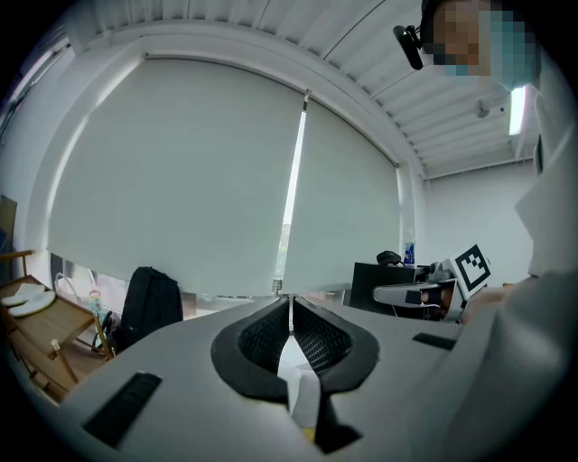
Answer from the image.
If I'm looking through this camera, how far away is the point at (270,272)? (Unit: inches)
~31.8 in.

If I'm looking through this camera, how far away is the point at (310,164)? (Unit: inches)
~38.3 in.

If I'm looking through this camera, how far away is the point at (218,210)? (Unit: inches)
~26.9 in.

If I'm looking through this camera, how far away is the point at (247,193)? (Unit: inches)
~30.0 in.

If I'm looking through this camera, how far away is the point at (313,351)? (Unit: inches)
~3.0 in.

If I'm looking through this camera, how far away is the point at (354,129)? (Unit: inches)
~51.8 in.

